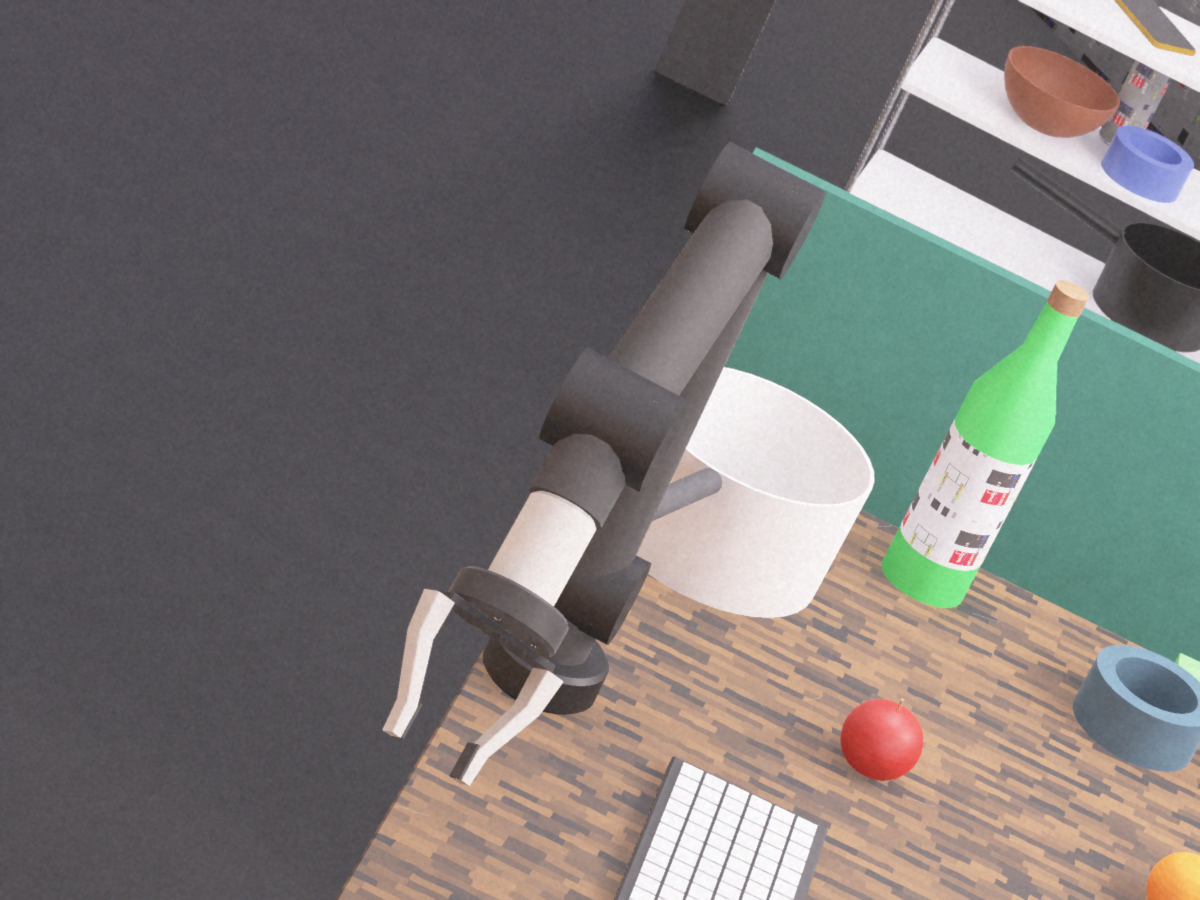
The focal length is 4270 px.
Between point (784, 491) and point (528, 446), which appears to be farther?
point (528, 446)

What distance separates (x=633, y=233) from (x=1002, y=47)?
1.450 meters

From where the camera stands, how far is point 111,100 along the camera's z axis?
19.212 ft

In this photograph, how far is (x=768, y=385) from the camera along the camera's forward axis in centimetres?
359.4

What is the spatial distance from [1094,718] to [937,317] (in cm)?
60.5

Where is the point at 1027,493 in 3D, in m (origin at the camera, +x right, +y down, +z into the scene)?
(0.408, 0.041, 4.072)

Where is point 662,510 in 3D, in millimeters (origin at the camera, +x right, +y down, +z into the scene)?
(48, 47, 3285)

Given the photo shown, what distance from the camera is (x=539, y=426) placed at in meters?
5.545

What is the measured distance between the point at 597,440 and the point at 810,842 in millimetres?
484

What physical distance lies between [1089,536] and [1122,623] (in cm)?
9.5

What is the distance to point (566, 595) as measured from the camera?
3.195 metres

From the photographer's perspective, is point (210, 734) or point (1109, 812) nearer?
point (1109, 812)

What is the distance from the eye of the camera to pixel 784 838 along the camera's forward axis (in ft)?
10.444

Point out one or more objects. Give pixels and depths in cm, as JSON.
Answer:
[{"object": "pot", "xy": [744, 525], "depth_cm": 343.4}]

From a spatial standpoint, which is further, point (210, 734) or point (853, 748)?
point (210, 734)

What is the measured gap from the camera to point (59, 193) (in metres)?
5.566

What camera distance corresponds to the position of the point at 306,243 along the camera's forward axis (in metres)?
5.724

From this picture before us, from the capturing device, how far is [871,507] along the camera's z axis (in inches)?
162.04
